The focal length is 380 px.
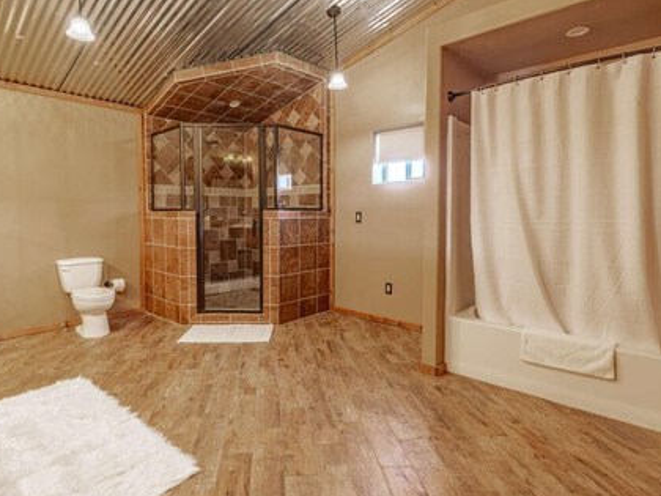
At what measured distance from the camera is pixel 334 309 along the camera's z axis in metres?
4.25

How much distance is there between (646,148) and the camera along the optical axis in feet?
6.71

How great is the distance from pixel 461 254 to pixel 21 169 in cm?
376

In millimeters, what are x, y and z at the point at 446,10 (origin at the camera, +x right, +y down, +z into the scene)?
(978, -2053, 3249)

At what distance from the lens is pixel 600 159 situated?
2.17m

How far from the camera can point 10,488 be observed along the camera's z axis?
145cm

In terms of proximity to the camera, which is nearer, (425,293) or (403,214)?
(425,293)

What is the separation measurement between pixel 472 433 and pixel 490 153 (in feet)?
5.44

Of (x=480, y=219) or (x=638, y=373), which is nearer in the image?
(x=638, y=373)

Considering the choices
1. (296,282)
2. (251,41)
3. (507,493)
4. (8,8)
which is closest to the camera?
(507,493)

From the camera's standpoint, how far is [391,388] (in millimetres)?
2450

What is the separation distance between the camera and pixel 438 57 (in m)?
2.48

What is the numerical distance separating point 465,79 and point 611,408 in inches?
85.7

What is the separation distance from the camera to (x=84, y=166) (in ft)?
11.5

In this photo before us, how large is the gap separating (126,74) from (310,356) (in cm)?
297

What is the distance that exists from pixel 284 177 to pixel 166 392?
7.95 ft

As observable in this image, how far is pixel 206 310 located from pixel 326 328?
120cm

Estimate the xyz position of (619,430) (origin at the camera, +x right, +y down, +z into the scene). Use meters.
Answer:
(1.42, 0.90, 2.05)

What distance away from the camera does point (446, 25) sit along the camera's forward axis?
7.95 ft

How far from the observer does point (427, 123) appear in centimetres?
254

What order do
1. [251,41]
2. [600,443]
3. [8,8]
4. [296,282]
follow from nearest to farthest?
[600,443], [8,8], [251,41], [296,282]

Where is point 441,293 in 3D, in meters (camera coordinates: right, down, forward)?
(0.73, 0.30, 2.64)

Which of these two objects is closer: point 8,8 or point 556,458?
point 556,458
